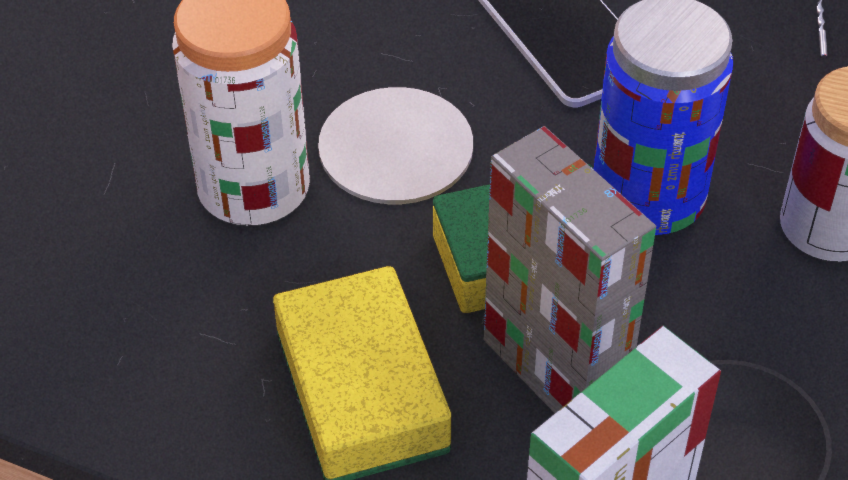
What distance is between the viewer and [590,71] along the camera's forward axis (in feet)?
3.631

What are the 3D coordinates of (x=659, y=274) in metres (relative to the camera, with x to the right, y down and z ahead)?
(0.146, 0.021, 1.003)

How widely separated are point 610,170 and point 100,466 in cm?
35.2

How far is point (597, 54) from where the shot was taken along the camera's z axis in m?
1.117

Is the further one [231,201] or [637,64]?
[231,201]

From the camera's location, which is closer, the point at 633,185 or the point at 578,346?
the point at 578,346

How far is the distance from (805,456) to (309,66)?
0.438 metres

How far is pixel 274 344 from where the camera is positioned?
971 mm

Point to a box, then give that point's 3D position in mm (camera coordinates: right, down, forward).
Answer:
(561, 268), at (72, 15, 841)

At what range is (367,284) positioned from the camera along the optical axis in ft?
3.121

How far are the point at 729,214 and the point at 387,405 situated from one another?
0.278 metres

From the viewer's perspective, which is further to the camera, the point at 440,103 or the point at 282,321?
the point at 440,103

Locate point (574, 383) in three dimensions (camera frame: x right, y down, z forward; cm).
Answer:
(8.3, 8.0, 89.6)

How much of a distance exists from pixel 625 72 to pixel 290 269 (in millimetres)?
242

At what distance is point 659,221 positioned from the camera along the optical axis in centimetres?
100.6

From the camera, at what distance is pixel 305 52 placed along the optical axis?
1.132m

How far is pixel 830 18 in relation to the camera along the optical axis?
115.2 cm

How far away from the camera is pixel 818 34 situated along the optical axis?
1141mm
